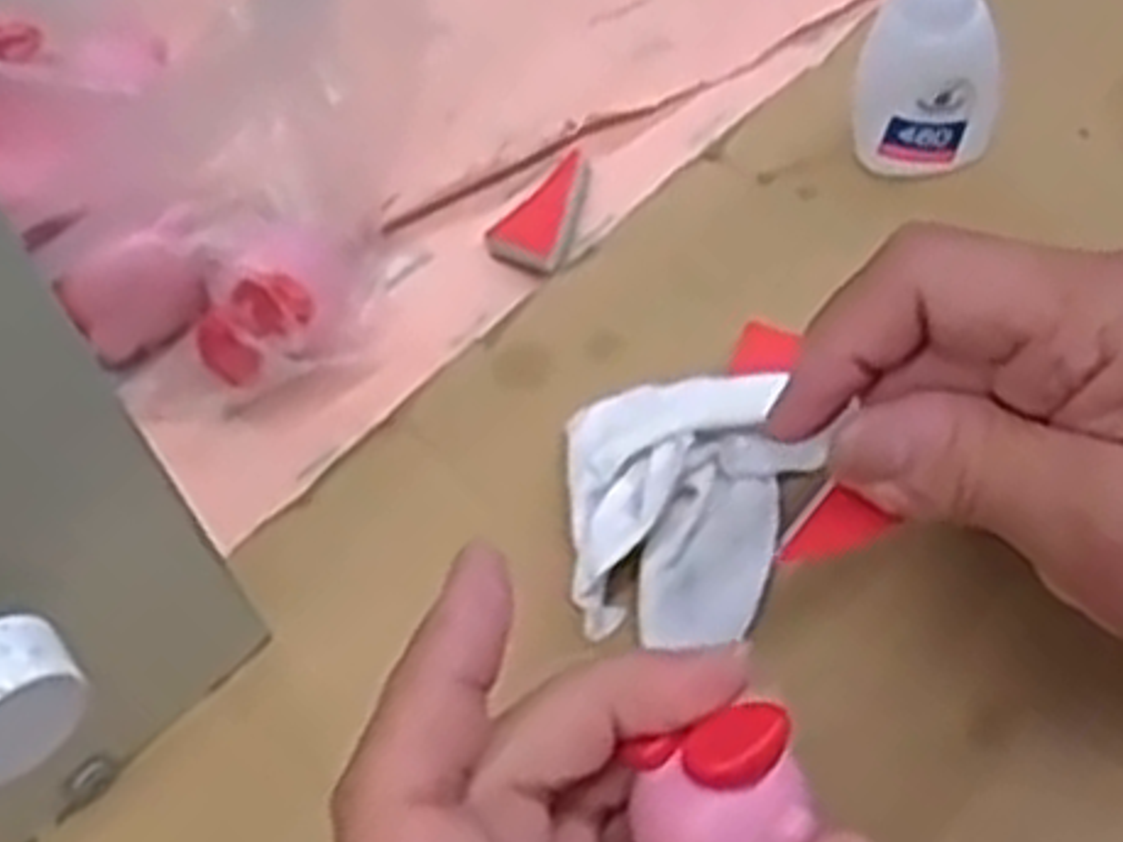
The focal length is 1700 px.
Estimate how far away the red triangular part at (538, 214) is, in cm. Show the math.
Edge pixels: (489, 254), (585, 159)
Real size ≈ 3.2 cm
Apparent size = √((585 - 489)² + (254 - 159)²) = 135 px
Depth = focal length · real size / apparent size = 1700 · 3.2 / 135 = 40.3 cm
